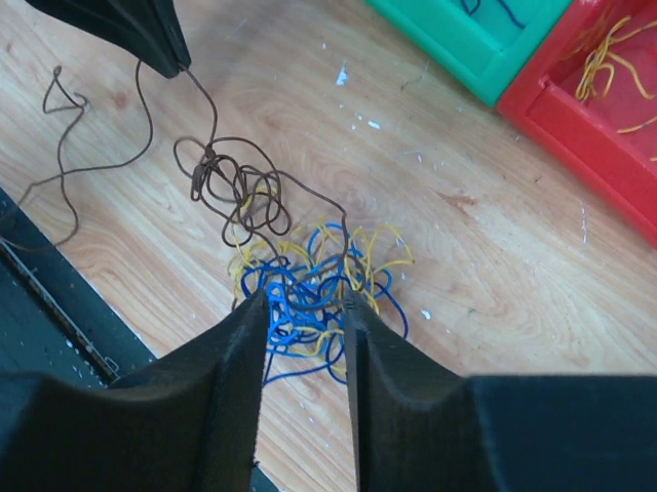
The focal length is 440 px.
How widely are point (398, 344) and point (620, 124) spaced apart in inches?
9.12

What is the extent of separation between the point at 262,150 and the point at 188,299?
113 millimetres

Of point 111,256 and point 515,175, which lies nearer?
point 515,175

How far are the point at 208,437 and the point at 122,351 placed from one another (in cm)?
28.8

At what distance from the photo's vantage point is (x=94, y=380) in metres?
0.302

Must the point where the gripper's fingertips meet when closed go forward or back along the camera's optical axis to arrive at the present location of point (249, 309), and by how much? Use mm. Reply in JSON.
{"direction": "back", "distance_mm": 28}

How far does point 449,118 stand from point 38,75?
0.331 metres

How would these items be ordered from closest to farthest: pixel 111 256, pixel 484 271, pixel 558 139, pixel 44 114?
pixel 558 139 → pixel 484 271 → pixel 111 256 → pixel 44 114

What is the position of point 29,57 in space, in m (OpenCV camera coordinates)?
(-0.251, -0.158, 0.364)

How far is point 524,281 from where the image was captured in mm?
252

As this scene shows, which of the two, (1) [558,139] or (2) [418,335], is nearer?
(1) [558,139]

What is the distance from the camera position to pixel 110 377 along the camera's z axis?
31.1 cm

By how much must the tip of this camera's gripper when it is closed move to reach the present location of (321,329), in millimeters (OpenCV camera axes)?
(3, 32, 120)

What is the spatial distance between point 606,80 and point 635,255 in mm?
100

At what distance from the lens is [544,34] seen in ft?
0.686

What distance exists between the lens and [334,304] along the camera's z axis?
0.269 meters

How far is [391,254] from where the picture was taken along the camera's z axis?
27.1 centimetres

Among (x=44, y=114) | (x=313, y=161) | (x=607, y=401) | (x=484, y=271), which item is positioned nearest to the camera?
(x=607, y=401)

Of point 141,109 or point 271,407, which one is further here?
point 141,109

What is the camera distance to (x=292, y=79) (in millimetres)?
306

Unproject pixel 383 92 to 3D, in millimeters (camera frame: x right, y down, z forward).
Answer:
(36, -101, 290)

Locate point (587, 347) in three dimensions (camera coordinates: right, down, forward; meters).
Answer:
(0.141, 0.056, 0.240)

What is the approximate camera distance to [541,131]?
23.0 cm

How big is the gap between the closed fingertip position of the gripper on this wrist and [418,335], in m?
0.131

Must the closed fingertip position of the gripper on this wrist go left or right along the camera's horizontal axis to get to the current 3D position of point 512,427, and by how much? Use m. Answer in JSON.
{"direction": "right", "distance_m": 0.020}

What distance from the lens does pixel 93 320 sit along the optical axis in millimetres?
325

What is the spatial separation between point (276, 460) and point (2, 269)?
0.256 m
